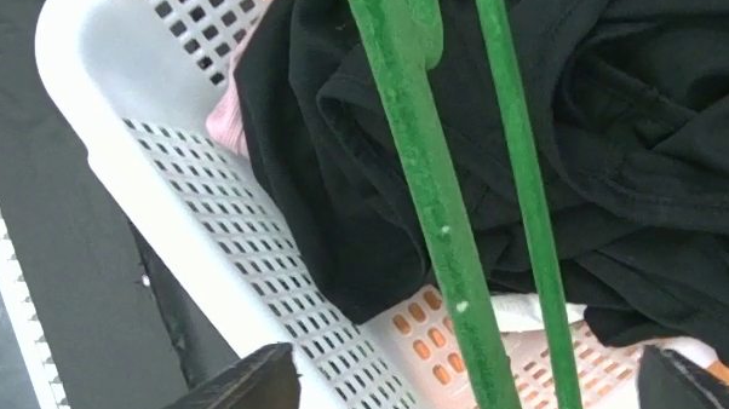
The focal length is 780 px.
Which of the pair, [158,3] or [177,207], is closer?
[177,207]

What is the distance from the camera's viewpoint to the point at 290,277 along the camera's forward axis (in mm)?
350

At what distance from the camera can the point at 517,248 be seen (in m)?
0.313

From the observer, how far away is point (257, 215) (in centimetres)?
37.0

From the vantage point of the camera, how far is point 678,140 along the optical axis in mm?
257

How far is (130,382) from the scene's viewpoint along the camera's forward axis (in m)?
0.389

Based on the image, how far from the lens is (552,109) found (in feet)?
0.884

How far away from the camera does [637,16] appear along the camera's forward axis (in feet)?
0.845

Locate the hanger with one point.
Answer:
[471,291]

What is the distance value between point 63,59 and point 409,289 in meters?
0.167

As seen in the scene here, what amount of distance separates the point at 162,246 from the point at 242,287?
0.108ft

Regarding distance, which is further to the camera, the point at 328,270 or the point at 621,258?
the point at 328,270

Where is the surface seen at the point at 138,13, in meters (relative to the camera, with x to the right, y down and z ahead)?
(-0.090, -0.076, 0.339)

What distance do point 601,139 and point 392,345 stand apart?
16.0 centimetres

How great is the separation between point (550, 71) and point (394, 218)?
0.107 meters

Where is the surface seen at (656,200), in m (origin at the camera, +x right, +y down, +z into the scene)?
(0.101, -0.002, 0.259)

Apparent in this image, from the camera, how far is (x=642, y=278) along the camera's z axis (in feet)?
0.938

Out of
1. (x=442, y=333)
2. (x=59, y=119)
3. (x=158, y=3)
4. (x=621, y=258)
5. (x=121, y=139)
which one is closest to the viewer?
(x=621, y=258)
